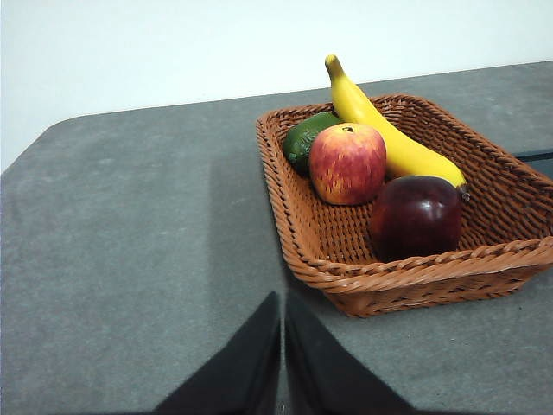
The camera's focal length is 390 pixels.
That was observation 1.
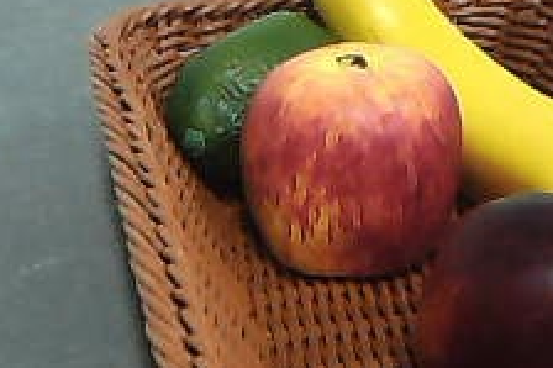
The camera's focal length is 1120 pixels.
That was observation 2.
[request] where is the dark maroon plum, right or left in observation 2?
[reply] right
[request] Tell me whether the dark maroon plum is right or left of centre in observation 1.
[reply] right
